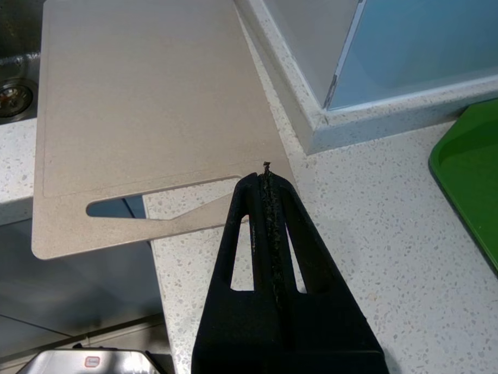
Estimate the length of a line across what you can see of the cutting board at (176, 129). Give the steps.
Real size ≈ 25.0 cm
Edge pixels: (37, 129), (277, 129)
Size in the image = 277 - 37 = 240 px
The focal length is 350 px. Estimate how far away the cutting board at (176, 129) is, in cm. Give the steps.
Depth = focal length * real size / size in the image = 350 * 25.0 / 240 = 36.5 cm
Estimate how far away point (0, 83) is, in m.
0.695
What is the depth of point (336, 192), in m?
0.334
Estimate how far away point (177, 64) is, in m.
0.399
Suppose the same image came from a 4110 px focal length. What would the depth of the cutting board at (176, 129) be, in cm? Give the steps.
Depth = focal length * real size / size in the image = 4110 * 25.0 / 240 = 428.1 cm
